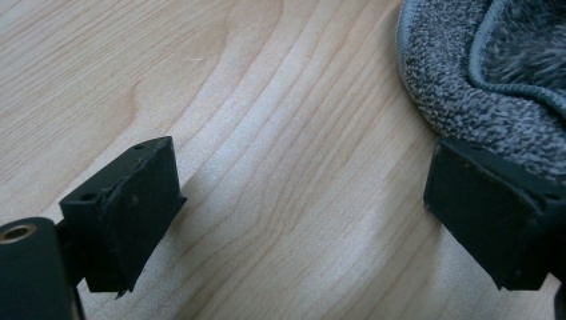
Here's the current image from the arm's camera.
Question: Does the point at <547, 164> sit beyond the 7 in mark from the camera? (Y/N)
Answer: N

Question: Does the point at <373, 40> sit beyond the 10 in mark from the camera? (Y/N)
Answer: N

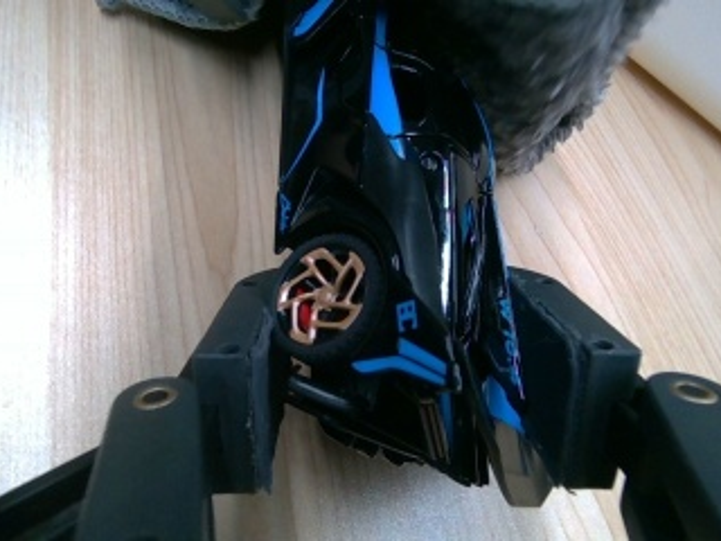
Question: Does the point at <370, 158> sit beyond the 5.3 in mark from the camera? (Y/N)
Answer: N

Question: Does the point at <21, 404> sit beyond the 1.7 in mark from the camera? (Y/N)
Answer: Y

